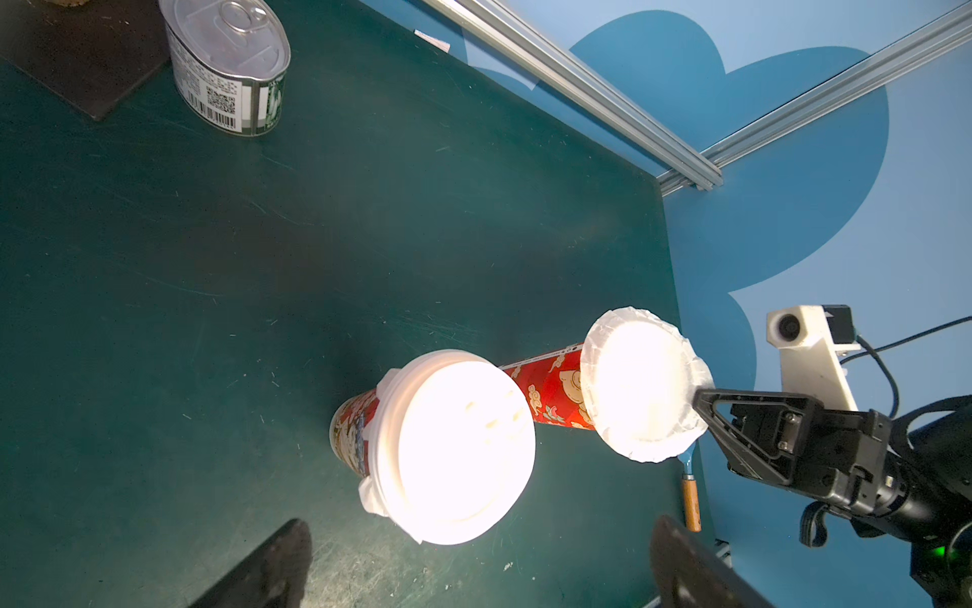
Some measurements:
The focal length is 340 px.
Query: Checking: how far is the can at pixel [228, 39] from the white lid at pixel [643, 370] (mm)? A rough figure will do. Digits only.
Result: 377
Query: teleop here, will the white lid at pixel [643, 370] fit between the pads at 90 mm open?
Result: No.
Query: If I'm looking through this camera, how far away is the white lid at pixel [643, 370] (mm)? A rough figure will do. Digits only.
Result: 271
